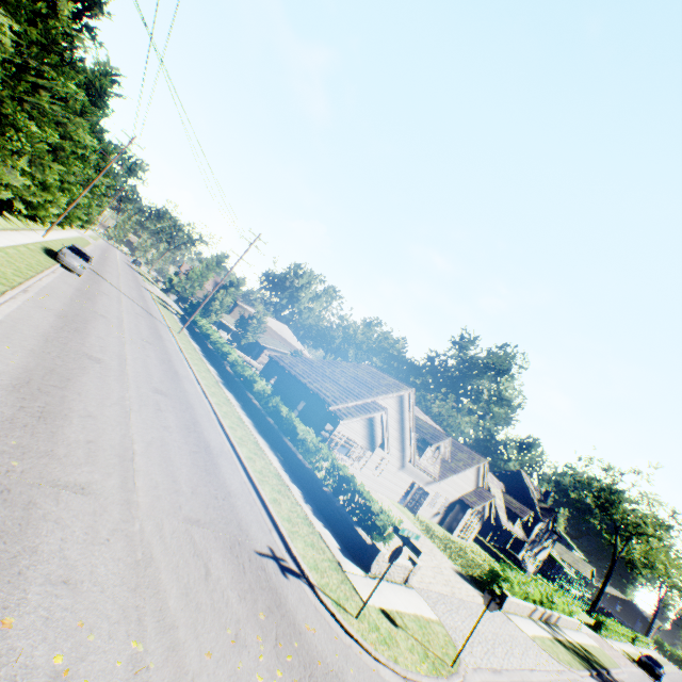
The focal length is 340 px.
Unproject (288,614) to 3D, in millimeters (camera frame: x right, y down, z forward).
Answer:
(-1093, 5664, 7066)

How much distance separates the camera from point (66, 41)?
12594 mm

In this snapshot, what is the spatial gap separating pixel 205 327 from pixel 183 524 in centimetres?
3313

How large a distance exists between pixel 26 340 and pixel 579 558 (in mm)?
92790

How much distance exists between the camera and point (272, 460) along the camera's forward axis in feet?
50.8

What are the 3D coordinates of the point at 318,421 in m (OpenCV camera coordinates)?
(-1.44, 5.06, 21.45)

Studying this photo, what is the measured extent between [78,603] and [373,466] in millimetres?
22409

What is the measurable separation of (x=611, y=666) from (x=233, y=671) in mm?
35269

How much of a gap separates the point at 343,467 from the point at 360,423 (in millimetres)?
5871

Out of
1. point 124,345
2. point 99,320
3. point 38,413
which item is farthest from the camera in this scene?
point 99,320

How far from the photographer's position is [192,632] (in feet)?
17.2

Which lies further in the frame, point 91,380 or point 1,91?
point 1,91

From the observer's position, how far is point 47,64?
41.7 ft

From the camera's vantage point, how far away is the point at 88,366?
1169cm

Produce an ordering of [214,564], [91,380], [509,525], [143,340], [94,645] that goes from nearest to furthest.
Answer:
[94,645] < [214,564] < [91,380] < [143,340] < [509,525]

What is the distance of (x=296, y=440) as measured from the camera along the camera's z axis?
18.1m

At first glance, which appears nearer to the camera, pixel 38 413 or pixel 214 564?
pixel 214 564

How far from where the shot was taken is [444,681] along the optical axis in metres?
8.55

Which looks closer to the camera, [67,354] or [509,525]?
[67,354]

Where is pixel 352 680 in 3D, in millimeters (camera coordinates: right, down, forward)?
(216, 6555, 6586)

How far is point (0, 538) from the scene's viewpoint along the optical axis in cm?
462

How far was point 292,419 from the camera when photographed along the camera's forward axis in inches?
750

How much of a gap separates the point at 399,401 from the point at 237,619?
1990cm
